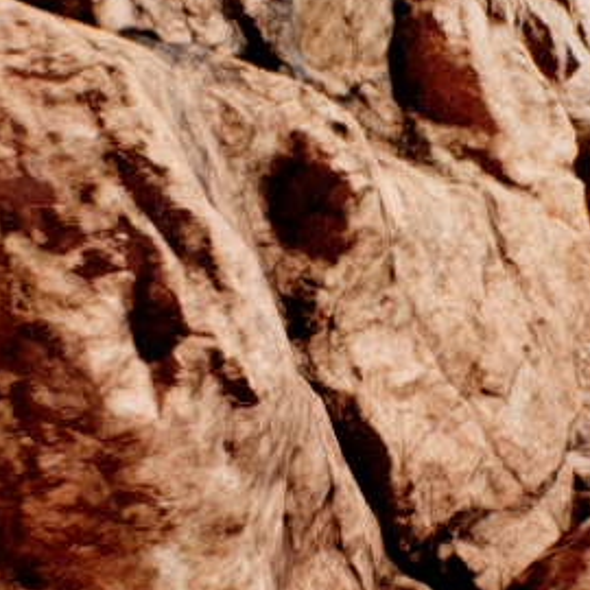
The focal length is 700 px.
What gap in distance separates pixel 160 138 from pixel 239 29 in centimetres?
292

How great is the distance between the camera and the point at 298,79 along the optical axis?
25.4 ft

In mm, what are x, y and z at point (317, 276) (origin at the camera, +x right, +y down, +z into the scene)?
(247, -153, 6764)

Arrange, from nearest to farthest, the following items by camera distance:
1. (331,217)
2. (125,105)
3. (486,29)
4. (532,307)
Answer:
(125,105) → (331,217) → (532,307) → (486,29)

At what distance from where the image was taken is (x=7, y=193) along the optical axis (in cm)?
491

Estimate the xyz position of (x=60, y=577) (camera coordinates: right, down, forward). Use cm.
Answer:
(-143, 175, 428)

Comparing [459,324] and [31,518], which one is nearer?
[31,518]

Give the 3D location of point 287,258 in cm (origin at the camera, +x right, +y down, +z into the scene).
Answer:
(-5, -32, 684)

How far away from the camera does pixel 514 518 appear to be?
25.4ft

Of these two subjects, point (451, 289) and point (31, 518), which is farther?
point (451, 289)

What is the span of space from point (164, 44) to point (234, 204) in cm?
179

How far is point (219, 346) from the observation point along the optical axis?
4.53 m

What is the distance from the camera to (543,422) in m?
8.64

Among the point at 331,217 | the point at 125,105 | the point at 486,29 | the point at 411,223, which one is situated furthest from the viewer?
the point at 486,29

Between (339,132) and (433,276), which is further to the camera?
(433,276)

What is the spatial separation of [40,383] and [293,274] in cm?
296

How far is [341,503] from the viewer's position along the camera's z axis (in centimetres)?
612

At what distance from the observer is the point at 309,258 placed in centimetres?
684

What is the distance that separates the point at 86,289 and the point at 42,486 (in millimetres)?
1240

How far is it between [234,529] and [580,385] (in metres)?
6.81

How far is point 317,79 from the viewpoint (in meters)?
8.23

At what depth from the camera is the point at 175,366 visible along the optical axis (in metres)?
4.42

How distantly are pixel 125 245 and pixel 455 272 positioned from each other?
4.58 metres
